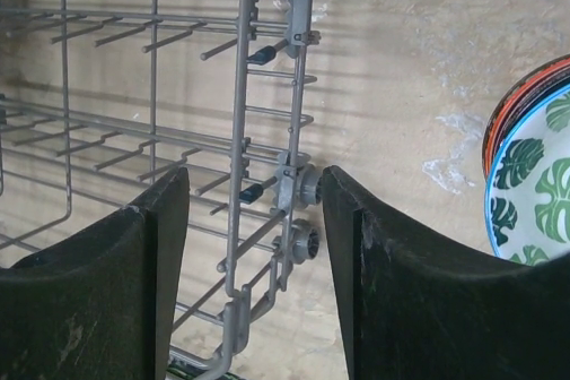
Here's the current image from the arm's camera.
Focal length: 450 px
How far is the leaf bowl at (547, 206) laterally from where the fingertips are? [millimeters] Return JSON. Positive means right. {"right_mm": 144}
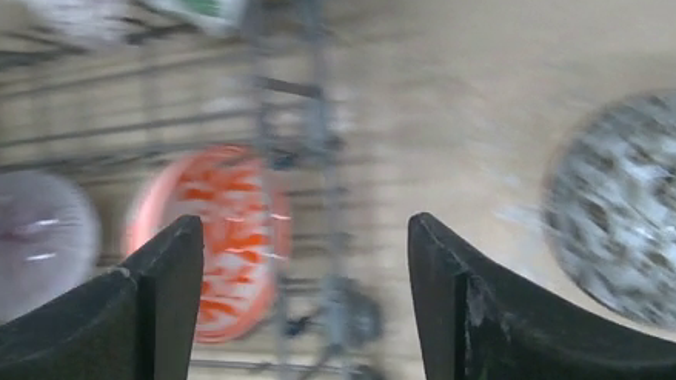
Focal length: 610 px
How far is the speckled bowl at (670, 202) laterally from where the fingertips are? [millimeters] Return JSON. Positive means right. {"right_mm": 181}
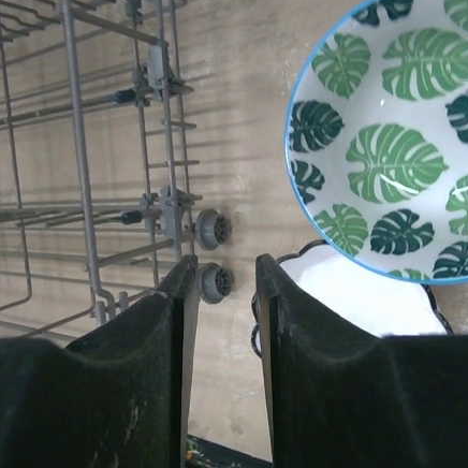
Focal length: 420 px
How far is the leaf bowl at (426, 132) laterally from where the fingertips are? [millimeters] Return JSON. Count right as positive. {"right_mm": 100}
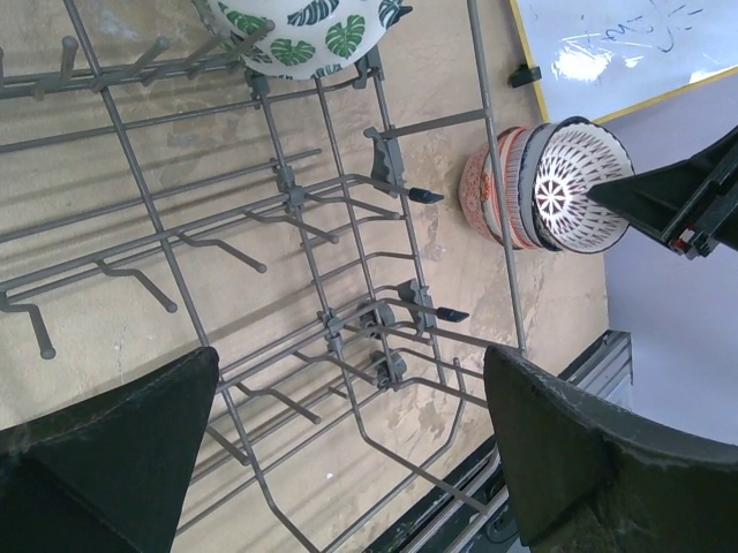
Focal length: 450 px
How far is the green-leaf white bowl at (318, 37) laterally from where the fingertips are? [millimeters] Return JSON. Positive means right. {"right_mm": -17}
